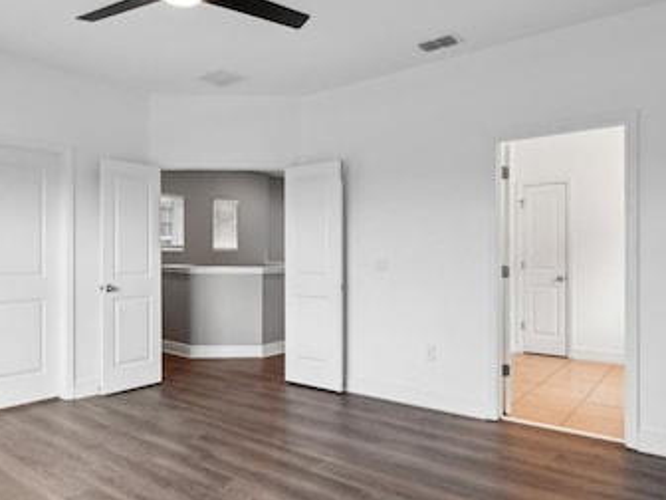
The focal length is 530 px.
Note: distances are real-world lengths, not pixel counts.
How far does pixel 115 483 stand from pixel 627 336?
3.23 metres

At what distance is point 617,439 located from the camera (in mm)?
3669

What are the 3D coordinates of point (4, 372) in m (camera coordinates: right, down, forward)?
(-2.58, 0.96, 3.74)

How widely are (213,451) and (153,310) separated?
200cm

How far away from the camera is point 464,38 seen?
13.1 ft

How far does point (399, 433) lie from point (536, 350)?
3.66 metres

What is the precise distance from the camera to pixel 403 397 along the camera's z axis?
4452 mm

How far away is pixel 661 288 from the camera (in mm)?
3523

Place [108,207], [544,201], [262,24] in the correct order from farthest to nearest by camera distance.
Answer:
1. [544,201]
2. [108,207]
3. [262,24]

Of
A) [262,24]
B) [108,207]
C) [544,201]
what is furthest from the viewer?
[544,201]

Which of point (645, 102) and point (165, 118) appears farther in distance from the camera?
point (165, 118)

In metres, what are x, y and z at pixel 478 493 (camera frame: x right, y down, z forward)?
(0.71, 1.24, 2.77)

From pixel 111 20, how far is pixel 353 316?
3019mm

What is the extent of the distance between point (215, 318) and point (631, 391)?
425 cm

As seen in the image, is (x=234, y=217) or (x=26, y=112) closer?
(x=26, y=112)

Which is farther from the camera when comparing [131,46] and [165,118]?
[165,118]

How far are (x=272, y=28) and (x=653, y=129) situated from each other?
2.47 metres

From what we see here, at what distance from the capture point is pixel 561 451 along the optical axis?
3.45 m

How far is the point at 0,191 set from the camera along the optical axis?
3747 millimetres

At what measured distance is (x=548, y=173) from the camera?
678 centimetres

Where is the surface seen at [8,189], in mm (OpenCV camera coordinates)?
(-2551, -475, 3800)

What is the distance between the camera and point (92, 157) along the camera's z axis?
14.4 ft

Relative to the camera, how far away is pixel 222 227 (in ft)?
25.1
